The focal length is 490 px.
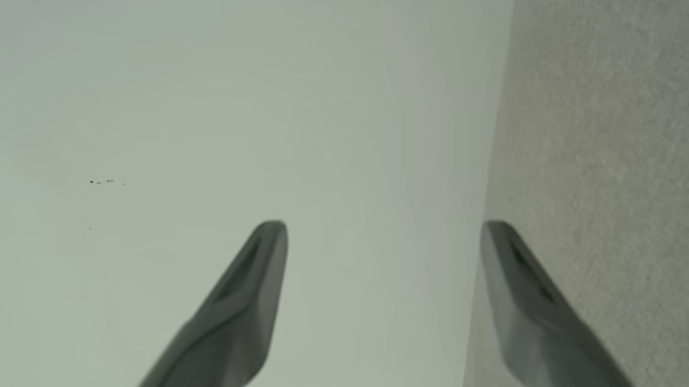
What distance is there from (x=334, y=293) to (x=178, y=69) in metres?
0.419

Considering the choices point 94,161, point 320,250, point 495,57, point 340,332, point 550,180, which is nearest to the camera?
point 550,180

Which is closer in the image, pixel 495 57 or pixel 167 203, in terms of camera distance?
pixel 495 57

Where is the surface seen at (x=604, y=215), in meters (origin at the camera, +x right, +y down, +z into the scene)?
(0.112, 0.009, 0.201)

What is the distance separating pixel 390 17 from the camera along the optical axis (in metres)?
0.582

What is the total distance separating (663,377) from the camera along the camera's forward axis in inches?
6.56

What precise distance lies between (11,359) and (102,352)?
0.166 m

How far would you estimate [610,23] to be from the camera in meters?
0.193

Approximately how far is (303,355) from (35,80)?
0.598 m

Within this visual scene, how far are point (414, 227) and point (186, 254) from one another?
35.4 centimetres

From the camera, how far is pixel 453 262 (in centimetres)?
77.8

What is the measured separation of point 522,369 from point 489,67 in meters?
0.583

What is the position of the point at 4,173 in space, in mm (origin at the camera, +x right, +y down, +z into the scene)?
(-468, -27, 693)

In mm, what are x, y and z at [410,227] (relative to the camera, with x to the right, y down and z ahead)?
(102, 52, 741)

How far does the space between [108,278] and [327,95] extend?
467 mm

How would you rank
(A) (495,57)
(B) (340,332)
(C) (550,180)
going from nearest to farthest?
(C) (550,180)
(A) (495,57)
(B) (340,332)

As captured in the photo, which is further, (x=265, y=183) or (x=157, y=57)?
(x=265, y=183)

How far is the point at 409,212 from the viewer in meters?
0.727

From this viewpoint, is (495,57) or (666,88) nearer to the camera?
(666,88)

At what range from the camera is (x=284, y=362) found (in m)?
0.901

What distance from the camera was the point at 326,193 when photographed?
710mm

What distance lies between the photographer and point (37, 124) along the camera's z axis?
65.6 centimetres

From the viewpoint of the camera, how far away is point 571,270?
0.764 ft
